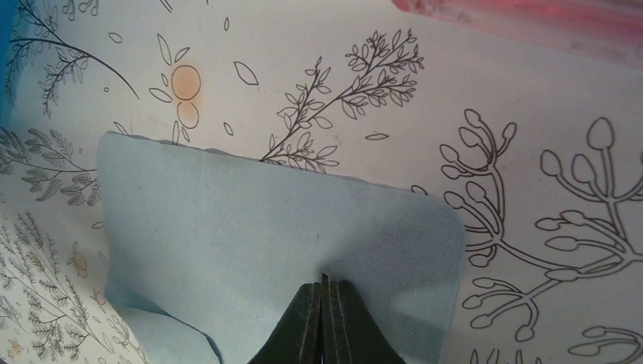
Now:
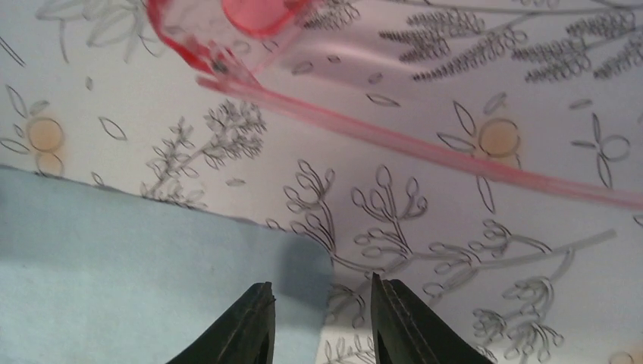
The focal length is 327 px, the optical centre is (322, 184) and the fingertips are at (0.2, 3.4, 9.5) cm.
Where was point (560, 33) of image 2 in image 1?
out of view
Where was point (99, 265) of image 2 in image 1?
[213, 230]
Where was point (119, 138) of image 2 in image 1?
[251, 84]
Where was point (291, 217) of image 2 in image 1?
[446, 185]
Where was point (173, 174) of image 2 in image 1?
[304, 125]
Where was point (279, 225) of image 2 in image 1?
[427, 193]
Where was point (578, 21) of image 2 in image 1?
out of view
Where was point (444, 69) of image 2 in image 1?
out of view
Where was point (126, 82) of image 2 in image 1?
[262, 19]
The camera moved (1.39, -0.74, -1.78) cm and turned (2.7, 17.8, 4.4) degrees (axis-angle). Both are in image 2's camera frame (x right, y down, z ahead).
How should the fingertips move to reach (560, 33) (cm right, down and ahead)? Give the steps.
Same point in image 1: out of view, so can't triangulate
Depth: about 8.1 cm
Right of the camera = (x - centre x) * depth / focal length = (560 - 322) * 8.1 / 327 = 5.9 cm
Down from the camera = (y - centre y) * depth / focal length = (33 - 184) * 8.1 / 327 = -3.7 cm
From the fingertips = (right, down, depth) - fingertips = (5.9, -3.7, 8.1) - (0.2, 3.4, 9.5) = (5.7, -7.1, -1.4) cm
Between the fingers? no
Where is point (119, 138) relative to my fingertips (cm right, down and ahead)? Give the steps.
Same point in image 1: (251, 84)
Lens distortion: small
Corrected for the turn = (251, 84) rotated by (-2.7, -17.8, -4.4) degrees = (127, 99)
Shift in y = 99 - 138 = -39 px
Pixels from centre = 99 - 184 = -85 px
Depth = (focal length * move down - pixels from centre * move ahead) / shift = (327 * (-0.74) - (-85) * (-1.78)) / (-39) = (-241.98 - 151.3) / (-39) = -393.28 / (-39) = 10.1 cm
Right of the camera: about -6.4 cm
Down from the camera: about -1.5 cm
From the fingertips = (right, down, depth) - fingertips = (-6.4, -1.5, 10.1) - (0.2, 3.4, 9.5) = (-6.6, -4.9, 0.6) cm
Between the fingers? no
